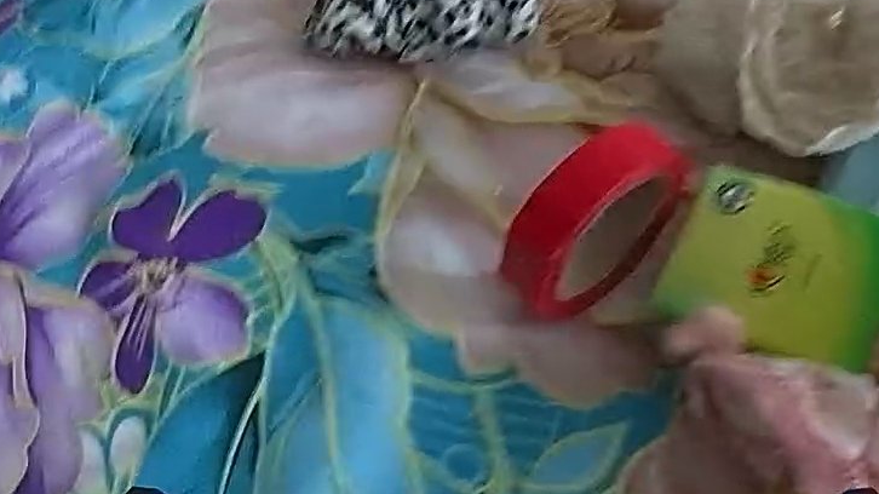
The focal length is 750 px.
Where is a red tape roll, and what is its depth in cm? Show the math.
Location: (626, 156)
Edges: (521, 295), (668, 141)
Apparent span = sqrt((668 - 521)^2 + (295 - 141)^2) = 213 px
Actual span: about 5.4 cm
Depth = focal length * actual span / apparent span = 750 * 5.4 / 213 = 19.0 cm
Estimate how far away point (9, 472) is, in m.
0.167
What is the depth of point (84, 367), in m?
0.188
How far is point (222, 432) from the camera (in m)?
0.179
